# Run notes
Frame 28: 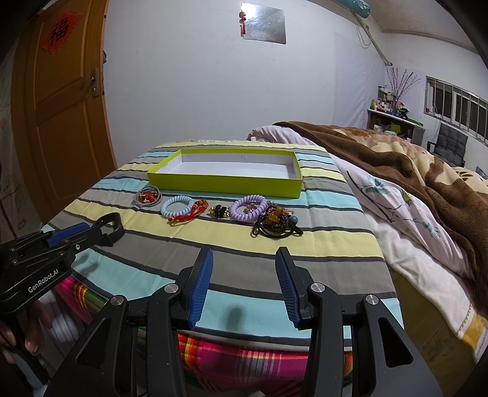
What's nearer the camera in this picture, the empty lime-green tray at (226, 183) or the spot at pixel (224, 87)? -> empty lime-green tray at (226, 183)
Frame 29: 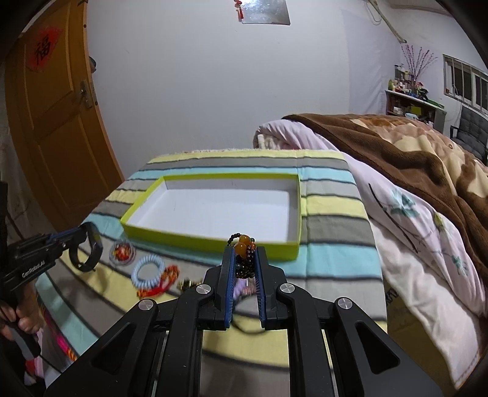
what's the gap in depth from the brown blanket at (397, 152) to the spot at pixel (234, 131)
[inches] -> 36.8
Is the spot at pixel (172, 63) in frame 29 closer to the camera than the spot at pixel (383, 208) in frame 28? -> no
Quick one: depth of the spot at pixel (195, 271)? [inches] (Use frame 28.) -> 3.6
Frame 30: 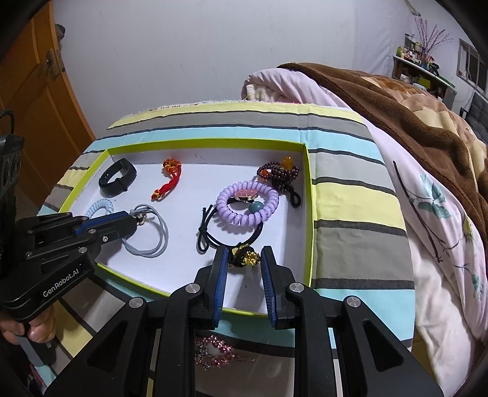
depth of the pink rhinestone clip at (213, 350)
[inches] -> 3.9
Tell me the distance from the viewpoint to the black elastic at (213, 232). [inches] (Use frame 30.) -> 6.1
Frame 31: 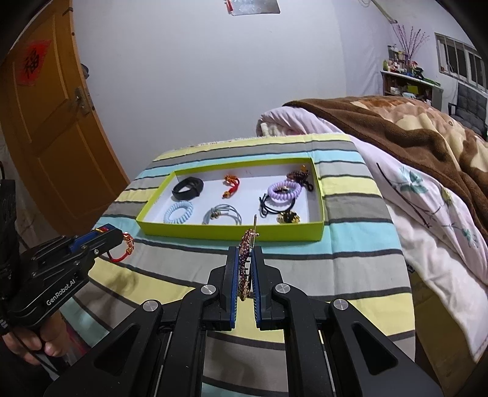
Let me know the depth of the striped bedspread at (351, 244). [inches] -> 7.7
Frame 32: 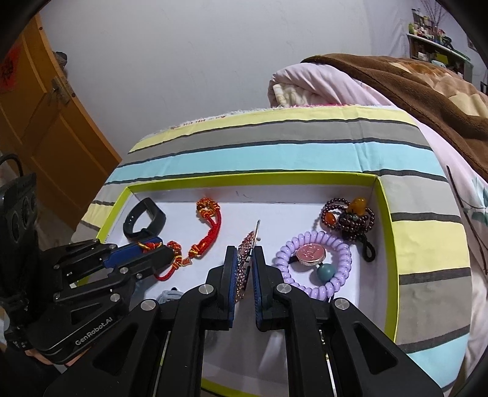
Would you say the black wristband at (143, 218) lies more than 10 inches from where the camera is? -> no
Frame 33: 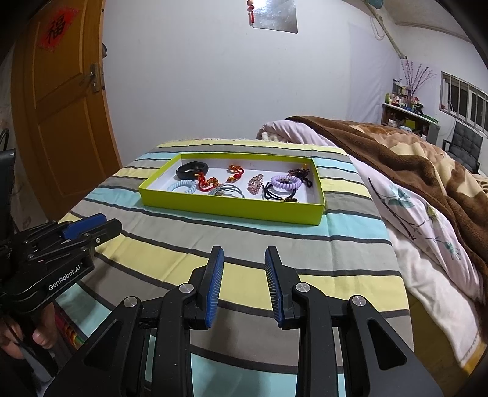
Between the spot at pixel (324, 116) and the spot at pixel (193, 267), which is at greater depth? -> spot at pixel (324, 116)
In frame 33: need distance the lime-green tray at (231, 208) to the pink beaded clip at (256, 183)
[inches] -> 3.6
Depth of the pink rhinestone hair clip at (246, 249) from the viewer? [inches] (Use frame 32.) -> 5.5
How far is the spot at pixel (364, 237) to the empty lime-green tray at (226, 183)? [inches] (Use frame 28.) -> 8.9
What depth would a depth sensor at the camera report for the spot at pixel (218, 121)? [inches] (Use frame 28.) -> 54.8
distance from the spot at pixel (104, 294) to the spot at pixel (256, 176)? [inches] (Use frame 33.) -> 11.6
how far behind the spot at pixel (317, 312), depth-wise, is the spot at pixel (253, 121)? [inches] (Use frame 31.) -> 51.6
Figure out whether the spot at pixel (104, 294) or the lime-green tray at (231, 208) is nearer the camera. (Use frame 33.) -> spot at pixel (104, 294)
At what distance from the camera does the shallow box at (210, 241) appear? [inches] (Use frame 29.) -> 8.7
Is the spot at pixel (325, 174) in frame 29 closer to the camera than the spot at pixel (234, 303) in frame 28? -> no
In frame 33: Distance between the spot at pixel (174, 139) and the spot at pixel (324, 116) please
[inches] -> 53.3
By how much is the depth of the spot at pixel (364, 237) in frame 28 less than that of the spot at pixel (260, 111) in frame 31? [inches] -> 44.3
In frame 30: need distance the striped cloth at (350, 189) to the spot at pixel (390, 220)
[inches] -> 2.0
